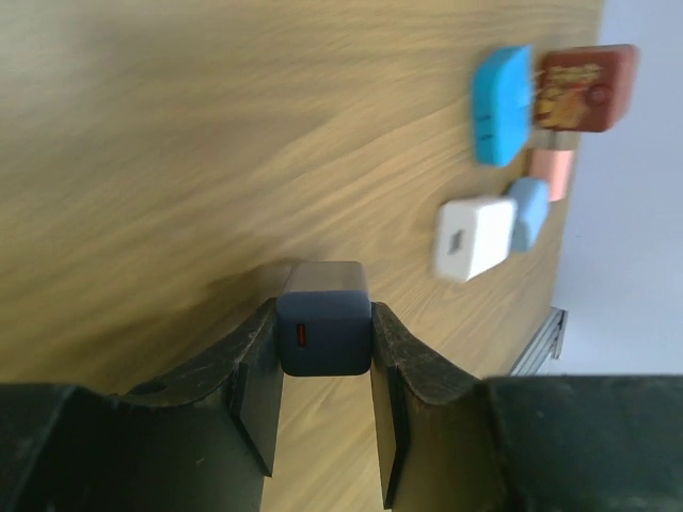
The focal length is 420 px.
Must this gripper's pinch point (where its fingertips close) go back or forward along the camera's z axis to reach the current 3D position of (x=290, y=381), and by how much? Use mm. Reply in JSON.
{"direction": "forward", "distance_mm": 31}

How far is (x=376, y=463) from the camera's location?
268 millimetres

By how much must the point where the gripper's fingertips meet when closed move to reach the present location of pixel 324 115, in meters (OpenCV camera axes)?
(-0.002, -0.071, 0.008)

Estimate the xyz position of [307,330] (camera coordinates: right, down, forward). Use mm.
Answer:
(-11, 20, 123)

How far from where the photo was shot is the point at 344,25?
0.502ft

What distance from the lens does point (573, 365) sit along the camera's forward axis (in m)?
0.65

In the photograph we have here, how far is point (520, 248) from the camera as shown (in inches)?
12.84

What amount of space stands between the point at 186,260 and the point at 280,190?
0.138 ft

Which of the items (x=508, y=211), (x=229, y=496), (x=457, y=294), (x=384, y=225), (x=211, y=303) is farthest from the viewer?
(x=457, y=294)

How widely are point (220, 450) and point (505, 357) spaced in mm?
437

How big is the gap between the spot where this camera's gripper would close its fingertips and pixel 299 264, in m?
0.02

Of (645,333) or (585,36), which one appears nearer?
(585,36)

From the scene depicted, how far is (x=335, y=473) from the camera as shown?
230 mm

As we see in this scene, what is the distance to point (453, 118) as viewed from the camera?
0.767 feet

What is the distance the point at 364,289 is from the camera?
126mm

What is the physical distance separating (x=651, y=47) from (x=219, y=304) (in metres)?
0.52

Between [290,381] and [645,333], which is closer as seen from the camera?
[290,381]

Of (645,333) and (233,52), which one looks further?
(645,333)

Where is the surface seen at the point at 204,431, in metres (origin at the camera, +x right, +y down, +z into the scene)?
(-0.021, 0.026, 0.063)

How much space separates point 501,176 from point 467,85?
0.314 ft

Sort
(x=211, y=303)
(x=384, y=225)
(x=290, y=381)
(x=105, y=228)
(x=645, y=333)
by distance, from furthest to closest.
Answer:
(x=645, y=333) → (x=384, y=225) → (x=290, y=381) → (x=211, y=303) → (x=105, y=228)

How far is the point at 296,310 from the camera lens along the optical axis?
122 mm

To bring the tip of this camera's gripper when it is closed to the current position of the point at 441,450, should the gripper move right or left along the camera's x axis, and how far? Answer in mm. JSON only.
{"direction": "right", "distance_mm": 18}

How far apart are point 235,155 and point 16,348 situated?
0.08 m

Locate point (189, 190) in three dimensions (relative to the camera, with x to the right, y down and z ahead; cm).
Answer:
(-4.6, -2.1, 12.2)

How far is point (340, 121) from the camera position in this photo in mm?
165

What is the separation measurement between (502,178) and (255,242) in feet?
0.77
